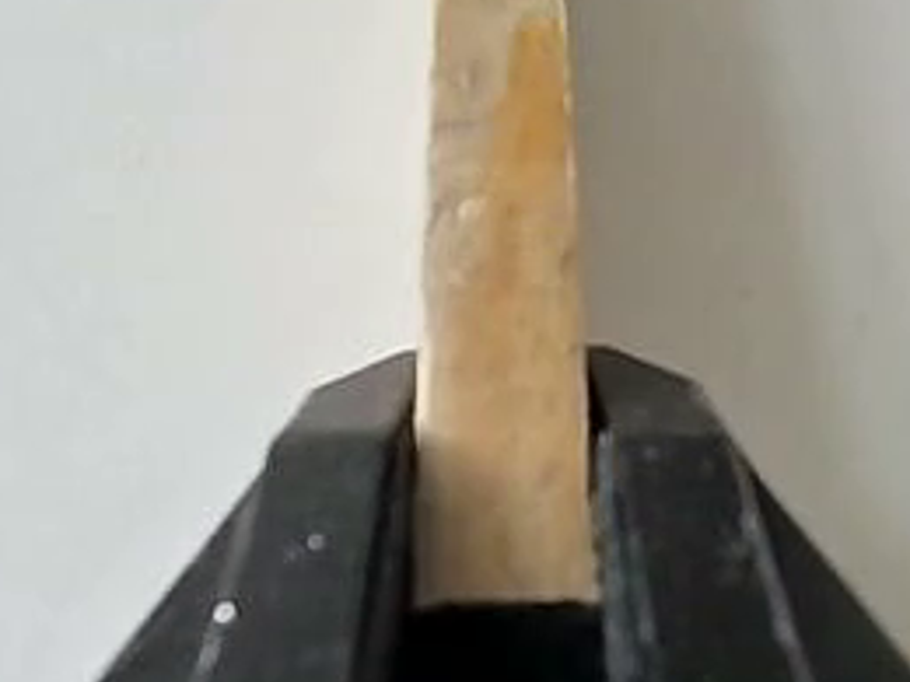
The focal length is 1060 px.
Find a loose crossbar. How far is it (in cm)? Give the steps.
Position in the image: (498, 15)
Edge pixels: (432, 99), (572, 99)
Size in pixels = 572 - 432 = 140 px
Physical size ≈ 1.3 cm
Distance from the camera = focal length * physical size / size in pixels = 1060 * 1.3 / 140 = 9.8 cm
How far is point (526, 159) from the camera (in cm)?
9.3
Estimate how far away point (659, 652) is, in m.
0.06
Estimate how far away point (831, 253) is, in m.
0.12
